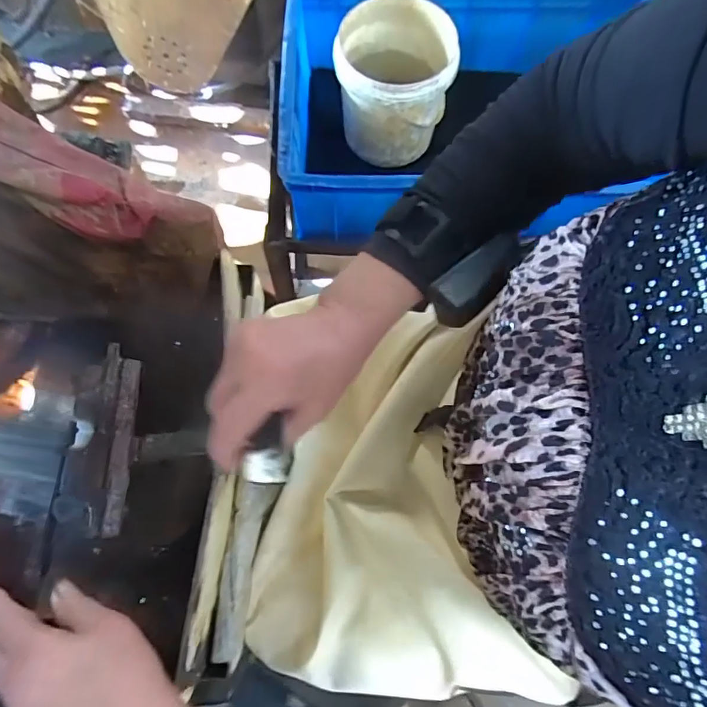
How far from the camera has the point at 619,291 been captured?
0.745 feet

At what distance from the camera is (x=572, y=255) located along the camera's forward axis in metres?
0.246

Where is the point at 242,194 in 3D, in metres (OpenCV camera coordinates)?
(-0.353, -0.498, 1.492)

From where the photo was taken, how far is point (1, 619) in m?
0.285

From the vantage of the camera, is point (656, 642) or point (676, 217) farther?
point (676, 217)

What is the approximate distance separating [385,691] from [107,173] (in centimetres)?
58.9

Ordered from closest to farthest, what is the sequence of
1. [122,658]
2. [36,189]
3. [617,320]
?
[617,320]
[122,658]
[36,189]

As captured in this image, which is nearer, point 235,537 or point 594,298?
point 594,298

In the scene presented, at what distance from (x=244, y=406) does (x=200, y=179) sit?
1375 millimetres

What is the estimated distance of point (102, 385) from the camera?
0.422m

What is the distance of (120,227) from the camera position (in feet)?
1.495

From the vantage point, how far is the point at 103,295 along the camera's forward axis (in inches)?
20.75

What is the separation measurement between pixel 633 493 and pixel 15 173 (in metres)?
0.504

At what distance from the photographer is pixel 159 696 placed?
26.8 centimetres

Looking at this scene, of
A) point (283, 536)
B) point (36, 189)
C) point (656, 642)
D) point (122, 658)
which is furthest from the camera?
point (283, 536)

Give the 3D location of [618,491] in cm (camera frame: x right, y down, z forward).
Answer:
(11.1, 5.8, 19.6)

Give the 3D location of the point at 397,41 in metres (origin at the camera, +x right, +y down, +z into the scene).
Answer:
(0.064, -0.456, 0.713)

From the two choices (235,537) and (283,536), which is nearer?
(235,537)

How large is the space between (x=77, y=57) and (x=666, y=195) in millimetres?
1906

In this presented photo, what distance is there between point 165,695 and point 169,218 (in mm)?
388

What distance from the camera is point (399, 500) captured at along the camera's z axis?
1.529ft

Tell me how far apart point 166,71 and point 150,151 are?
0.261 meters

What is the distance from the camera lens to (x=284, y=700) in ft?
0.836
